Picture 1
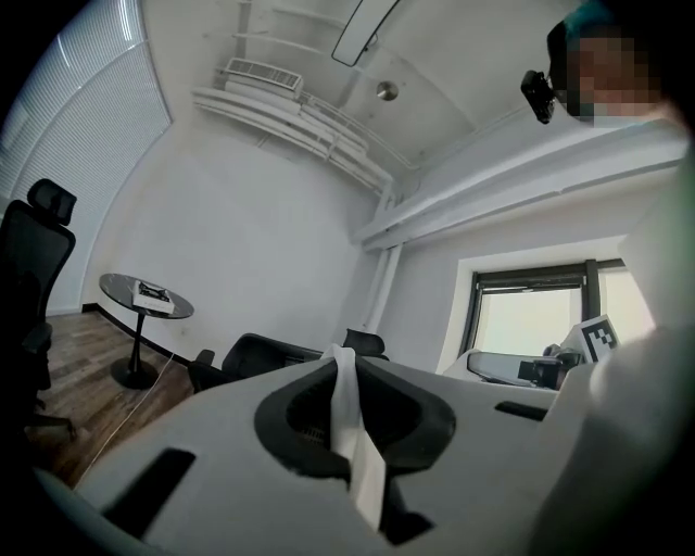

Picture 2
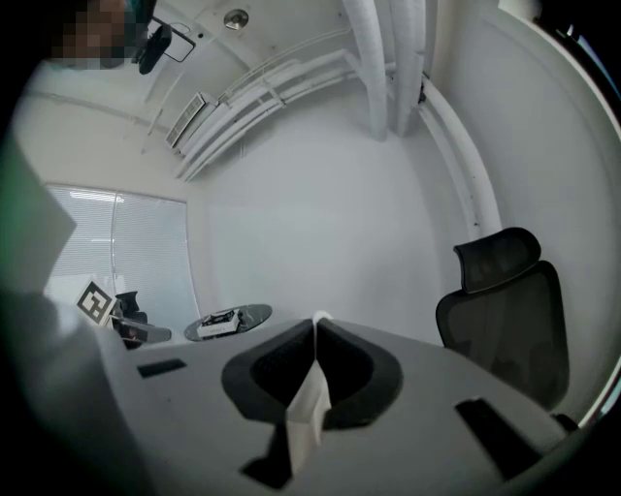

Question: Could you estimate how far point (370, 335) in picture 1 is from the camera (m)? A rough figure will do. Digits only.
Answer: 1.2

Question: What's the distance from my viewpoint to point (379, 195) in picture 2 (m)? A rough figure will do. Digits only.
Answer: 1.1

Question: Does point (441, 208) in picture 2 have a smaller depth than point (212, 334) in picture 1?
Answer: yes

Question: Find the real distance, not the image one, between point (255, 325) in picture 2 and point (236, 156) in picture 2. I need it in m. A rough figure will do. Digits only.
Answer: 2.2

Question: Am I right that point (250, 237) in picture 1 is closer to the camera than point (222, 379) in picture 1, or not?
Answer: no

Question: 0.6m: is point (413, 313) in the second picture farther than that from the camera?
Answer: yes

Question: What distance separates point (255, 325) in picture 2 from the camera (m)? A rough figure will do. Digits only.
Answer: 0.9

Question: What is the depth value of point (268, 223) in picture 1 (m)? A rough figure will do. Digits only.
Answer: 1.7

